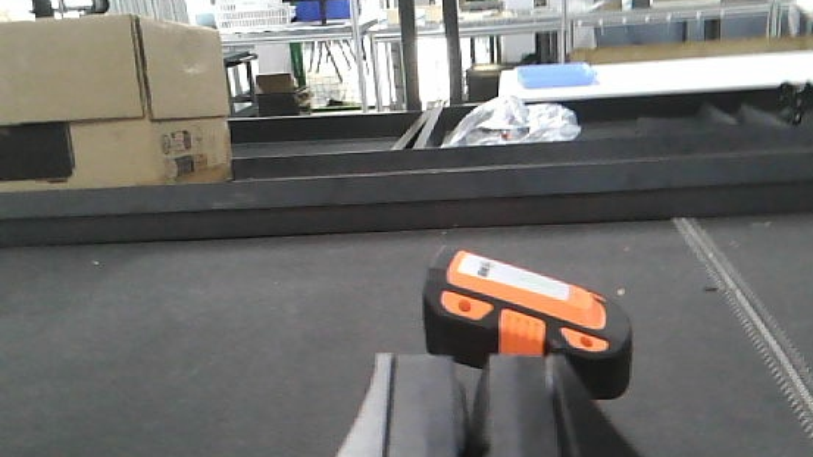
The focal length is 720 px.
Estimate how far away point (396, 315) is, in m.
0.730
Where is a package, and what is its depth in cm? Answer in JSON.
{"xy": [505, 121], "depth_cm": 168.6}
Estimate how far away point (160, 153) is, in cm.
99.8
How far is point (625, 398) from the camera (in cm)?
56.5
